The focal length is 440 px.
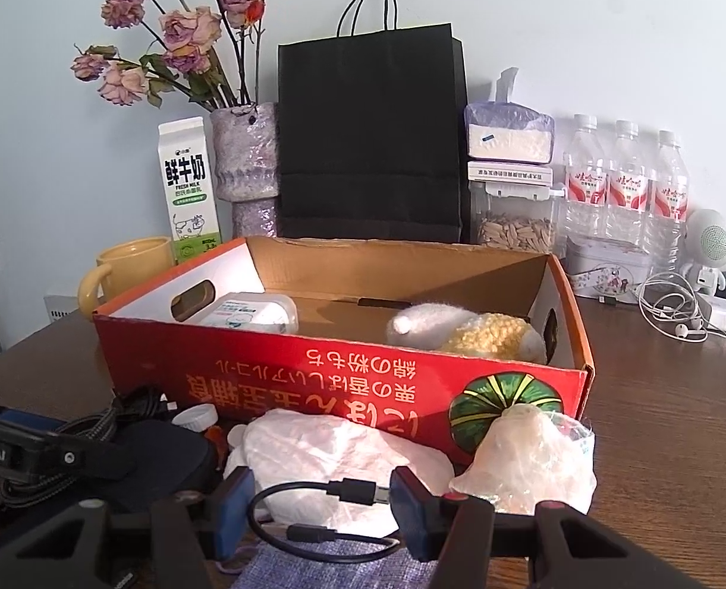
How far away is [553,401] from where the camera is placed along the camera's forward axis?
19.7 cm

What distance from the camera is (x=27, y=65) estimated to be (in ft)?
2.787

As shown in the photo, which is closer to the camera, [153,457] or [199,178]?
[153,457]

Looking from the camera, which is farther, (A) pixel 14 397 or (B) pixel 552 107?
(B) pixel 552 107

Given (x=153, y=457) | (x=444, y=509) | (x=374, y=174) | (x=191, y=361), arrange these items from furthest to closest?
(x=374, y=174) > (x=191, y=361) > (x=153, y=457) > (x=444, y=509)

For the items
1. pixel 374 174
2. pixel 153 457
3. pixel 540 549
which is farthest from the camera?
pixel 374 174

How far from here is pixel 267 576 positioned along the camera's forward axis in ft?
0.511

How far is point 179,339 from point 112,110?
832mm

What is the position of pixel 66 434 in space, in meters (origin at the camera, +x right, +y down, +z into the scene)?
(-0.130, 0.057, 0.155)

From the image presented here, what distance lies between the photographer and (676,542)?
16.0 cm

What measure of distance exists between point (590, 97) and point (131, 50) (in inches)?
33.55

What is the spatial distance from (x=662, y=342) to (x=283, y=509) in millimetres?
402

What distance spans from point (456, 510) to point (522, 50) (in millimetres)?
635

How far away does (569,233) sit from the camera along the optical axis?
20.98 inches

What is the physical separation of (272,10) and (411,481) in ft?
2.480

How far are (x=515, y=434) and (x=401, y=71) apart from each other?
0.482 m

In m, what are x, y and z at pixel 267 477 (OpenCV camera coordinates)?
(-0.044, 0.085, 0.192)

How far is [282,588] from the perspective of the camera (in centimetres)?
15.0

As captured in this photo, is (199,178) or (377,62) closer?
(377,62)

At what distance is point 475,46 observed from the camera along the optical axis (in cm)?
55.4

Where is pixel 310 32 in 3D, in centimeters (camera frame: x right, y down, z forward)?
(-7.2, -42.8, 62.1)

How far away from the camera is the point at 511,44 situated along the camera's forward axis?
53.5 centimetres

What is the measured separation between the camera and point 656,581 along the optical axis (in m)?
0.048
